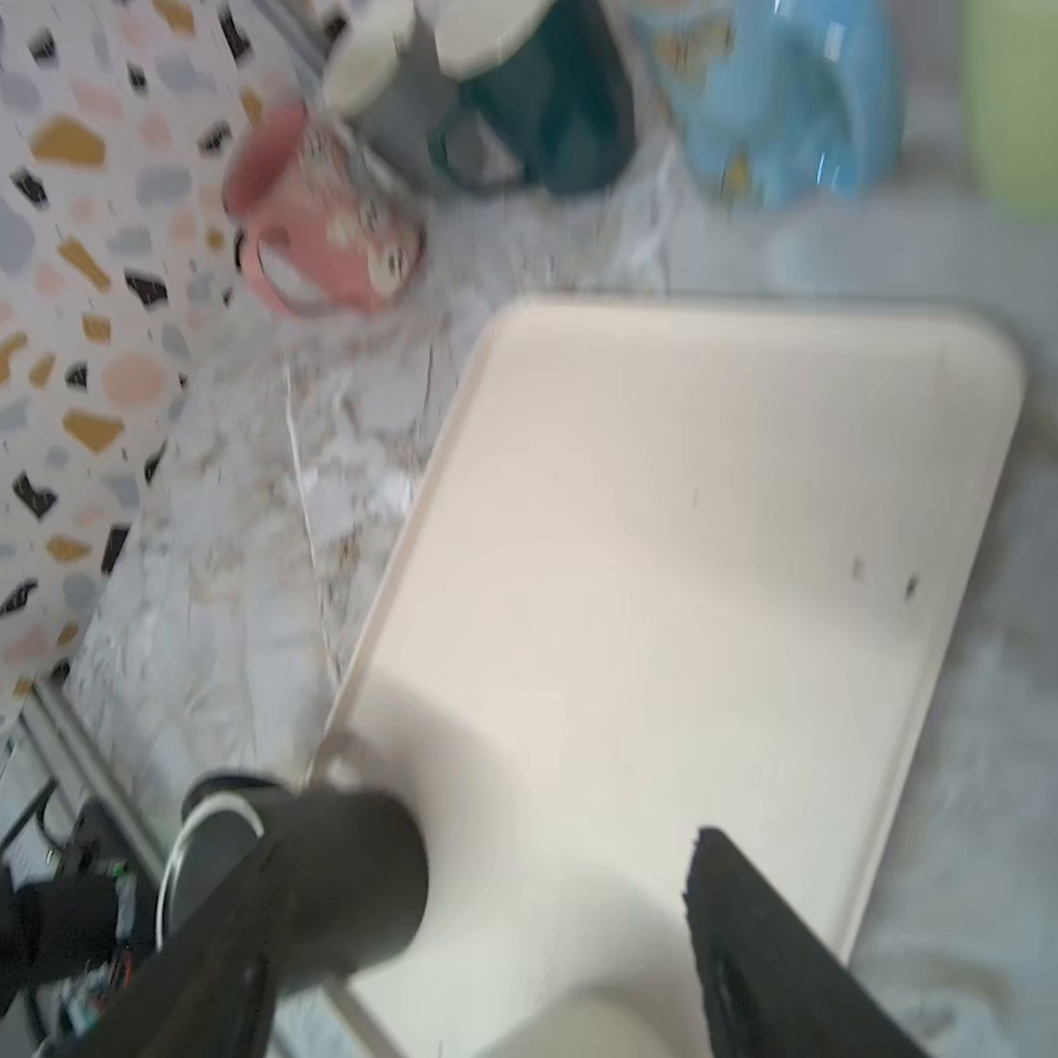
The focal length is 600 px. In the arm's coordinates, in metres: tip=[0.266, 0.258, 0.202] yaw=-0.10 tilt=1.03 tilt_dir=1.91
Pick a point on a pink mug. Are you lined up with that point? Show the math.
Pink mug: at (324, 239)
Going straight down, the gripper lands at: (752, 826)
Offset right in the image: about -0.196 m
Offset up in the image: about 0.337 m
Image right, in the arm's axes = (cos(yaw), sin(yaw)) = (cos(-0.10), sin(-0.10)) = (0.995, -0.100)
Image up, in the arm's axes = (-sin(yaw), cos(yaw)) = (0.100, 0.995)
Move = offset right * image right + offset up * image up = -0.196 * (0.995, -0.100) + 0.337 * (0.100, 0.995) = (-0.161, 0.355) m
Target = tip + move = (0.266, 0.258) + (-0.161, 0.355) = (0.105, 0.613) m
Length of the move = sqrt((-0.161)^2 + 0.355^2) = 0.390 m
Lined up (within 0.02 m)? 0.390 >= 0.02, so no
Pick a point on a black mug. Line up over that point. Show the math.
Black mug: at (353, 880)
Going straight down, the gripper lands at: (752, 826)
Offset right in the image: about -0.161 m
Offset up in the image: about -0.020 m
Image right, in the arm's axes = (cos(yaw), sin(yaw)) = (cos(-0.10), sin(-0.10)) = (0.995, -0.100)
Image up, in the arm's axes = (-sin(yaw), cos(yaw)) = (0.100, 0.995)
Move = offset right * image right + offset up * image up = -0.161 * (0.995, -0.100) + (-0.020) * (0.100, 0.995) = (-0.162, -0.004) m
Target = tip + move = (0.266, 0.258) + (-0.162, -0.004) = (0.104, 0.254) m
Length of the move = sqrt((-0.162)^2 + (-0.004)^2) = 0.162 m
Lined up before moving (within 0.02 m)? 0.162 >= 0.02, so no
